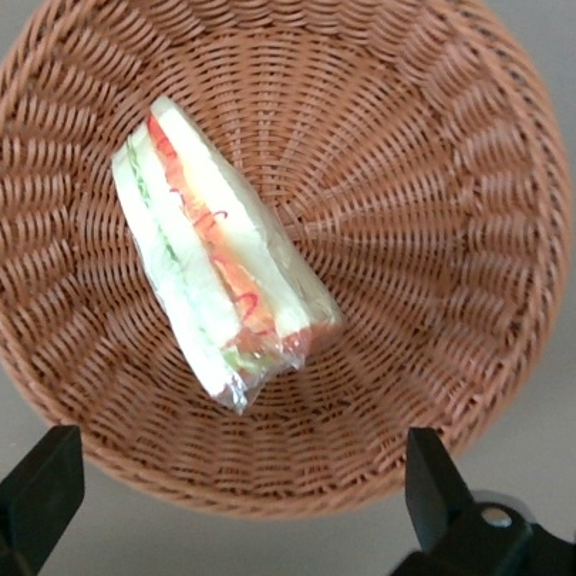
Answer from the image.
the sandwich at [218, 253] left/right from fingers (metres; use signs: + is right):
-0.016
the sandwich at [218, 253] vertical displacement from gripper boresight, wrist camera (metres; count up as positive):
+0.045
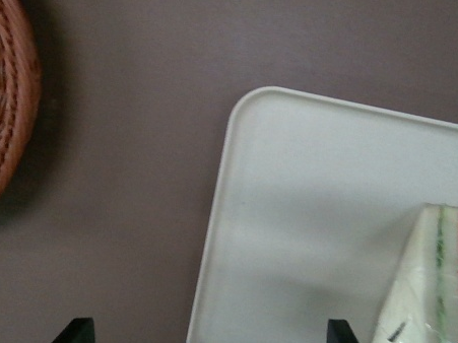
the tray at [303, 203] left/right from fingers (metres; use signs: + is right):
+0.062
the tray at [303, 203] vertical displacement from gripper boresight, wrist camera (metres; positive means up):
+0.021
